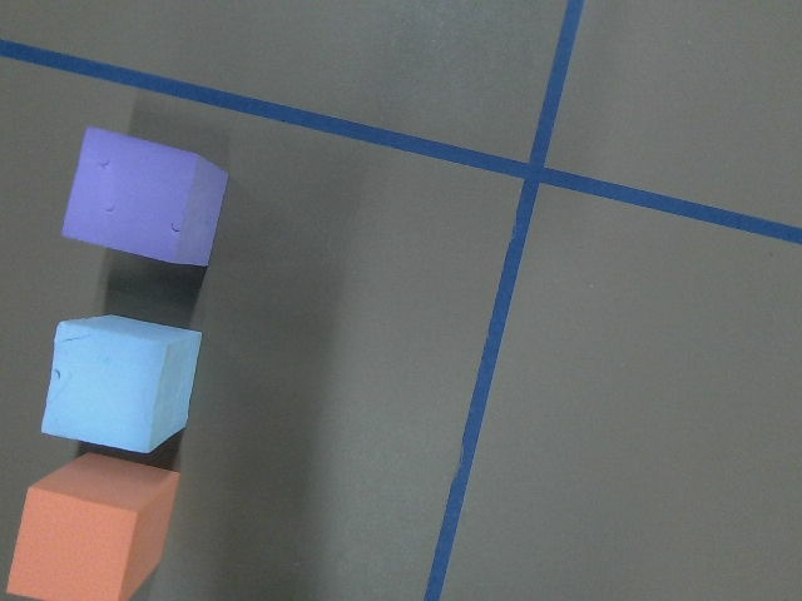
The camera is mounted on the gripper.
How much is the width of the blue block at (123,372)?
That'd be about 7.9 cm.
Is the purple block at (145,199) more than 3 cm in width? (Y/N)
Y.
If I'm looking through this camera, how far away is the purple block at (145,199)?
Around 30.7 cm.
